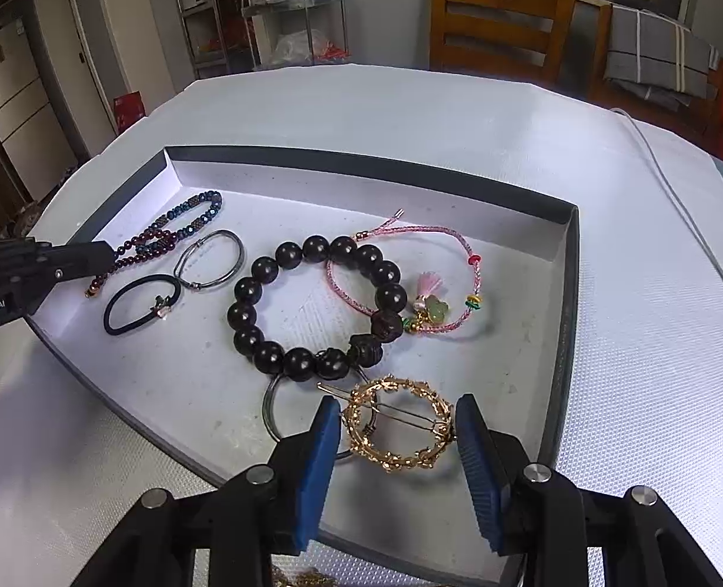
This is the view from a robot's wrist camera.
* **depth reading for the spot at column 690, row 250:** 17.9 centimeters
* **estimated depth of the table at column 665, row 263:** 17.5 centimeters
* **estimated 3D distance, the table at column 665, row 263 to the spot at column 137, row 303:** 33.9 centimeters
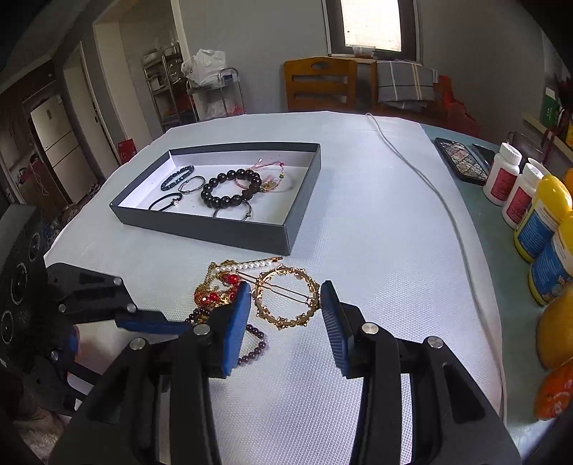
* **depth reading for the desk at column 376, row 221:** 22.9 centimeters
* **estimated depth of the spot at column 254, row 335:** 16.1 centimeters
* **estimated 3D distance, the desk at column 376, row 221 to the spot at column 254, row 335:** 17.2 centimeters
